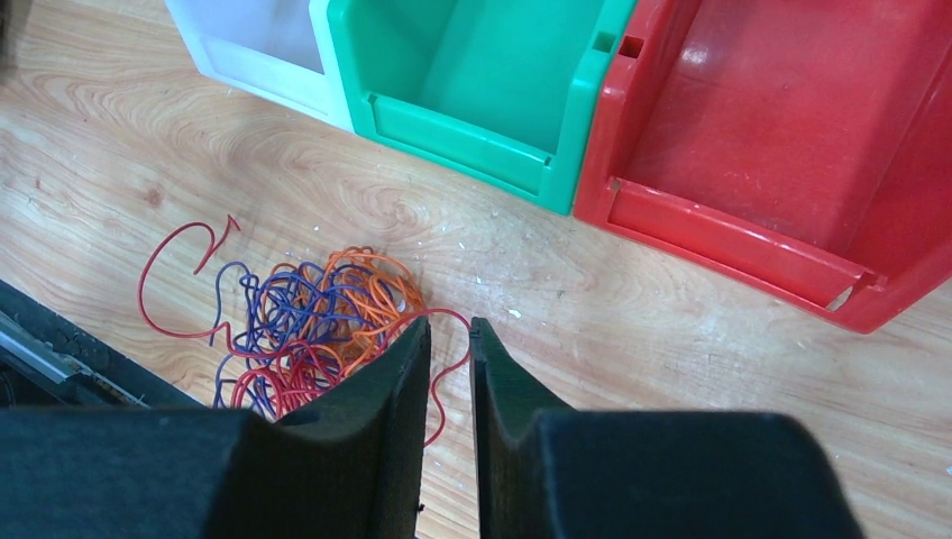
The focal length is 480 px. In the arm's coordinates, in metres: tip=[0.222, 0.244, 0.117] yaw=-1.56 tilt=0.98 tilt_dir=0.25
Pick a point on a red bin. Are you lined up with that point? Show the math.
Red bin: pixel (768, 160)
Going straight down, the gripper lands at: (528, 318)
Gap right in the picture ≈ 0.110 m
Gap up in the picture ≈ 0.072 m
Picture right, in the arm's axes = (cos(yaw), sin(yaw)) = (cos(-1.56), sin(-1.56)) = (0.011, -1.000)
Picture up, in the arm's axes = (-sin(yaw), cos(yaw)) = (1.000, 0.011)
Move = gap right * picture right + gap up * picture up = 0.110 * (0.011, -1.000) + 0.072 * (1.000, 0.011) = (0.073, -0.109) m
New position = tip + move = (0.222, 0.244) + (0.073, -0.109) = (0.295, 0.135) m
Length of the move = sqrt(0.073^2 + (-0.109)^2) = 0.131 m
Lined up (within 0.02 m)? 0.131 >= 0.02, so no
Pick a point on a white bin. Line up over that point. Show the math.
White bin: pixel (249, 28)
Going straight down, the gripper lands at: (528, 318)
Gap right in the picture ≈ -0.170 m
Gap up in the picture ≈ 0.177 m
Picture right, in the arm's axes = (cos(yaw), sin(yaw)) = (cos(-1.56), sin(-1.56)) = (0.011, -1.000)
Picture up, in the arm's axes = (-sin(yaw), cos(yaw)) = (1.000, 0.011)
Move = gap right * picture right + gap up * picture up = -0.170 * (0.011, -1.000) + 0.177 * (1.000, 0.011) = (0.175, 0.172) m
New position = tip + move = (0.222, 0.244) + (0.175, 0.172) = (0.397, 0.416) m
Length of the move = sqrt(0.175^2 + 0.172^2) = 0.245 m
Lined up before moving (within 0.02 m)? 0.245 >= 0.02, so no
